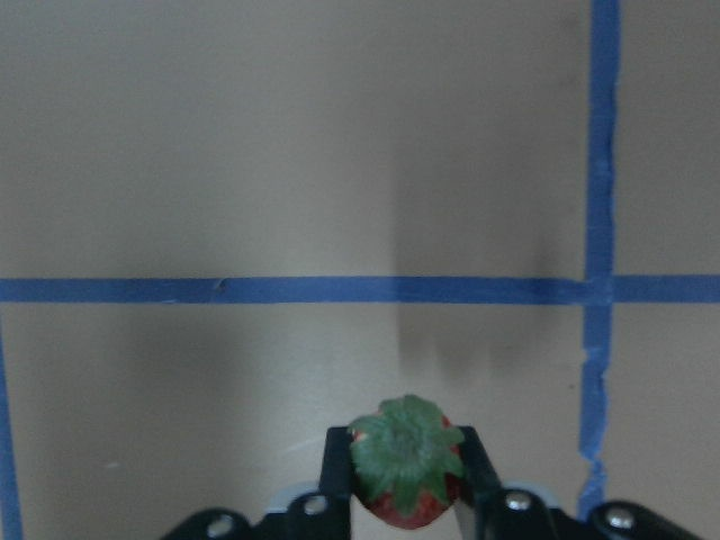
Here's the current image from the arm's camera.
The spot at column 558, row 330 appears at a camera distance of 18.7 centimetres.
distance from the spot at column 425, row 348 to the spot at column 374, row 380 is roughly 2.3 centimetres
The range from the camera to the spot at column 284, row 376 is 20.0 centimetres.
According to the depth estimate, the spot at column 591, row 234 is 18.3 centimetres from the camera.
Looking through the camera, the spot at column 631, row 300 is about 18.3 centimetres away.
